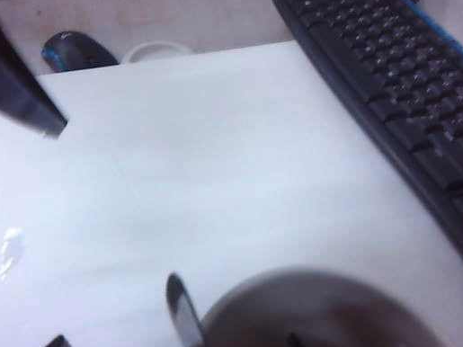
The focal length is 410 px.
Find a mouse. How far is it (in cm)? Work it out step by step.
Pixel: (69, 50)
Endpoints: (41, 54), (103, 46)
Apparent span = √((103 - 41)² + (54 - 46)²) = 63 px
Physical span ≈ 6.7 cm
Distance from the camera = focal length × physical span / apparent span = 410 × 6.7 / 63 = 43.6 cm
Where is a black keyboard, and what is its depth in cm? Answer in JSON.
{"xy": [421, 95], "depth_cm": 33.9}
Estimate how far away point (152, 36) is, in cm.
52.0
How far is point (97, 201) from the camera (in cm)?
29.4
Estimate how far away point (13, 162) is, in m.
0.31
